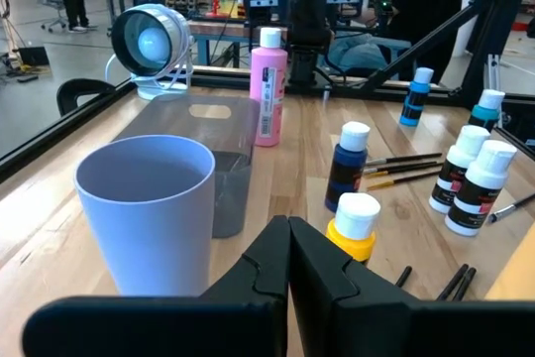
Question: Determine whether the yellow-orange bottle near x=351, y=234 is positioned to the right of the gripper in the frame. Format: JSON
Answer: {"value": true}

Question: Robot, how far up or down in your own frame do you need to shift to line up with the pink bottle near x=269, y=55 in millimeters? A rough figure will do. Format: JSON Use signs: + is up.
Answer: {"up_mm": 68}

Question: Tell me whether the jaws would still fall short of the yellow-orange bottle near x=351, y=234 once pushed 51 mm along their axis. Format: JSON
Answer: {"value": true}

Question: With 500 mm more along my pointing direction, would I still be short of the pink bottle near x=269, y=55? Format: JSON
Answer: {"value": false}

